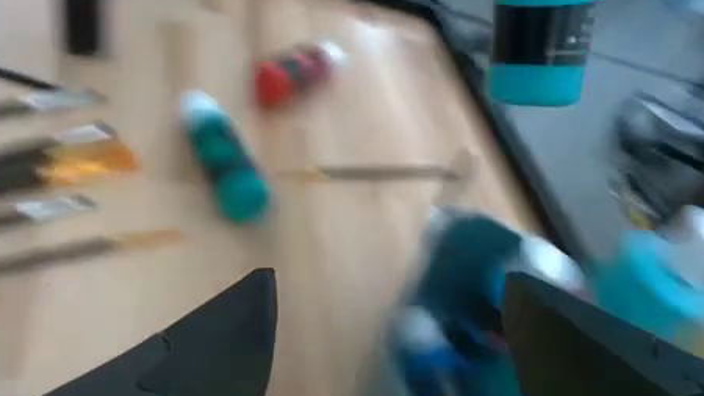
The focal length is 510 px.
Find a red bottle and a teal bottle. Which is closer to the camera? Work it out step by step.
Red bottle: pixel (290, 72), depth ≈ 41.4 cm
Teal bottle: pixel (241, 191), depth ≈ 31.8 cm
Comparison: 31.8 < 41.4
Answer: teal bottle
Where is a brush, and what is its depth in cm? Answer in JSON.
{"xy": [138, 241], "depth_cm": 30.1}
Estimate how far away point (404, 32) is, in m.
0.604
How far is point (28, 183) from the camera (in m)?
0.296
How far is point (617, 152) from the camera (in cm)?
256.0
